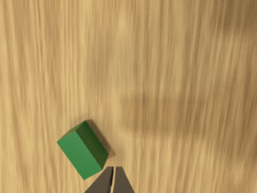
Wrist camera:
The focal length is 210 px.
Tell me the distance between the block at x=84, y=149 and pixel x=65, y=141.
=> 0.9 inches
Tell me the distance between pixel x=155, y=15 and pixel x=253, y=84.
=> 5.3 inches
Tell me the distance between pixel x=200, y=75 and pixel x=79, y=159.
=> 6.5 inches
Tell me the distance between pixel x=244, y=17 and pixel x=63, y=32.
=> 7.9 inches
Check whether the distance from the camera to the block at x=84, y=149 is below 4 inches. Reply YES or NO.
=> NO
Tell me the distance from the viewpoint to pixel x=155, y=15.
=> 9.1 inches
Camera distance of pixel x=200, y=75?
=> 9.4 inches
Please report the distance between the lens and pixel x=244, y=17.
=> 8.8 inches
